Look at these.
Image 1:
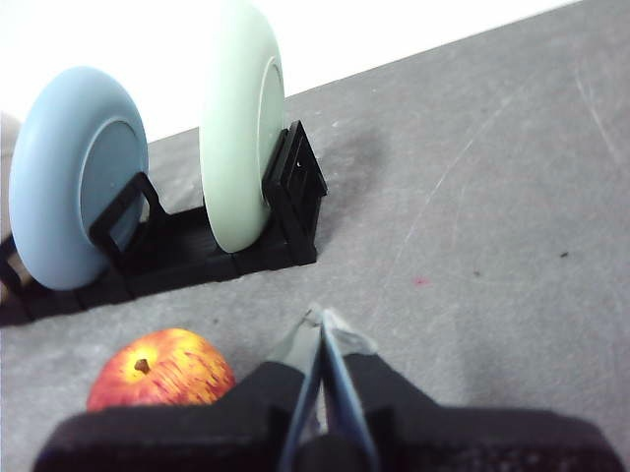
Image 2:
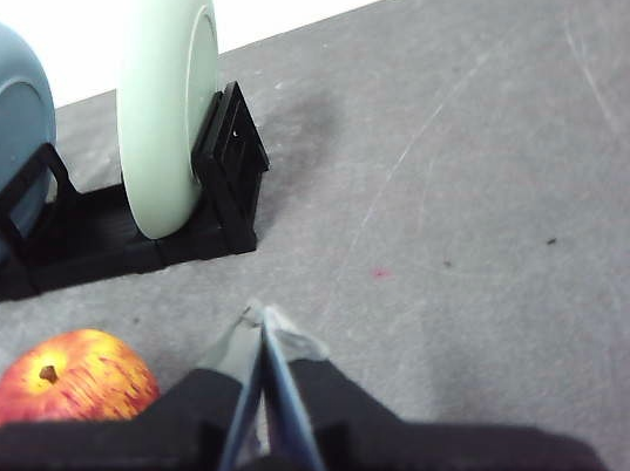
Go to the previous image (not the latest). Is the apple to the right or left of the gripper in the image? left
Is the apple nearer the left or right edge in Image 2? left
